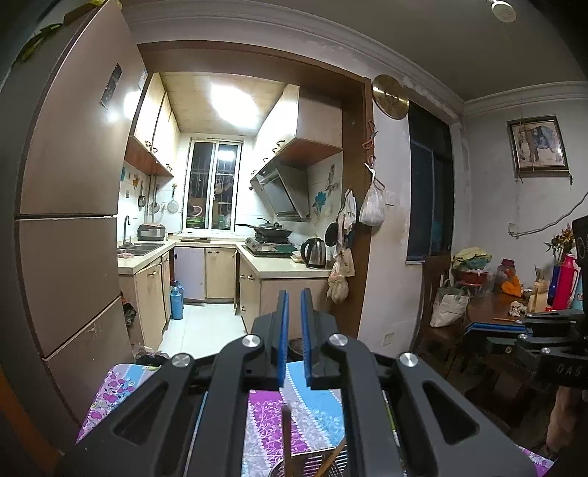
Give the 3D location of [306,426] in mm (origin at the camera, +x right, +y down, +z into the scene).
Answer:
(23, 352, 329)

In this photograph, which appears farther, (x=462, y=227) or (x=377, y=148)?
(x=462, y=227)

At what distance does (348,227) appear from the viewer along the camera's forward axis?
4.217 feet

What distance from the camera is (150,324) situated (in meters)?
1.322

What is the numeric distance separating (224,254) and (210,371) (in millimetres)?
2706

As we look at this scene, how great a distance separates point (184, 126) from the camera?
2.441 meters

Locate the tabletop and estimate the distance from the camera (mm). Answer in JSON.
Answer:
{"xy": [265, 414], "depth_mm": 356}

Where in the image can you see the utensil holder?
(326, 463)

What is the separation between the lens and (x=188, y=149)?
2.749m

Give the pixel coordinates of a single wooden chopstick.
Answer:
(286,436)

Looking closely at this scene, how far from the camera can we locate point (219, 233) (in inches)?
120.06

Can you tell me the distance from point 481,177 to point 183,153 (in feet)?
11.850

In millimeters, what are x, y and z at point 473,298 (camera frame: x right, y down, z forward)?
(1154, 358, 1080)

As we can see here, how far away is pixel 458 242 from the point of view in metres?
1.764

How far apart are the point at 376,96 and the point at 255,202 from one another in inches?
88.29

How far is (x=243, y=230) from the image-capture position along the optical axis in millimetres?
3116

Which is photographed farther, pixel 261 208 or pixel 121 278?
pixel 261 208

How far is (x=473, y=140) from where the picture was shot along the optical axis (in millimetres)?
1564

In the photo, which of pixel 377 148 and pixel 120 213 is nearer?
pixel 377 148

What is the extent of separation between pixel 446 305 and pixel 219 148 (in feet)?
10.938
